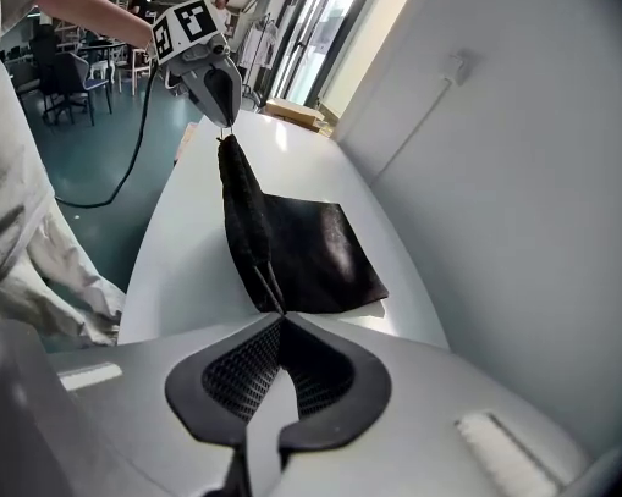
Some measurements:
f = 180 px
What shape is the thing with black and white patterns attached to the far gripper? Roughly a cube
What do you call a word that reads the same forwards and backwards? A word that reads the same in both directions is called a palindrome.
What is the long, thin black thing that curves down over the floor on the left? It is a cable running from the gripper at the top.
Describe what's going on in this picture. Two grippers are holding a piece of dark fabric that looks like a bag over a white table, with a person standing on the left and chairs in the background.
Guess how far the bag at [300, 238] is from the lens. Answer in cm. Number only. 34.3
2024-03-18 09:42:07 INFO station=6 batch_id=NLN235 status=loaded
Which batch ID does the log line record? The log line records batch ID NLN235.
